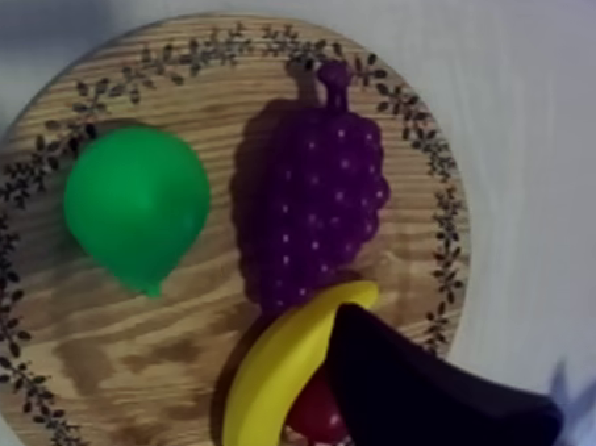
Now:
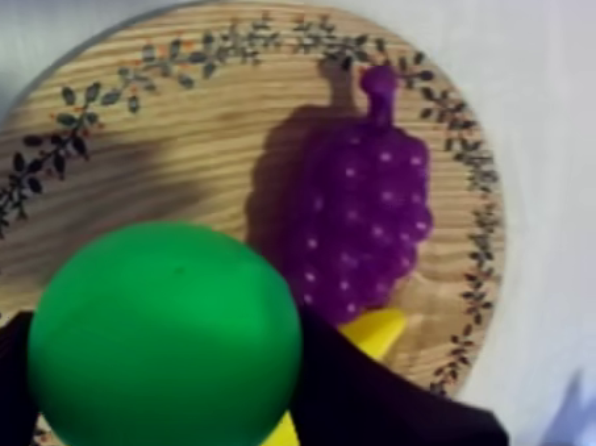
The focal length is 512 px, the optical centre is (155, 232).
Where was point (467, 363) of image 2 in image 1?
[445, 342]
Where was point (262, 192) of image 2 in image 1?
[243, 173]
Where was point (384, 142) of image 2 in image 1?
[340, 122]
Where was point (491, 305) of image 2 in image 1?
[462, 285]
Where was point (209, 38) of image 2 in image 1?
[195, 44]
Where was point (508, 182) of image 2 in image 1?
[466, 169]
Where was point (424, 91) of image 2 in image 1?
[379, 87]
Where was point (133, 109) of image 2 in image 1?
[134, 101]
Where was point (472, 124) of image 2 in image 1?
[426, 115]
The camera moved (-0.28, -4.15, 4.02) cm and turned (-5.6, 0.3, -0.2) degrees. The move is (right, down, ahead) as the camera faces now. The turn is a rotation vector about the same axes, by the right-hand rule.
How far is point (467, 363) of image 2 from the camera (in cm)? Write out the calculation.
Same point in image 1: (445, 342)
Lens distortion: too large to triangulate
Depth ≈ 29.3 cm
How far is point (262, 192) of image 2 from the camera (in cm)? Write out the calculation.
Same point in image 1: (243, 173)
Lens distortion: small
With the camera's turn undone = (243, 173) rotated by (5.6, -0.3, 0.2) degrees = (242, 122)
Disparity in y = 122 − 192 = -70 px
Pixels from centre = 122 − 232 = -110 px
Depth = (focal length × move down − pixels from centre × move ahead) / disparity = (512 × (-4.15) − (-110) × 4.02) / (-70) = (-2124.8 − (-442.2)) / (-70) = -1682.6 / (-70) = 24.0 cm
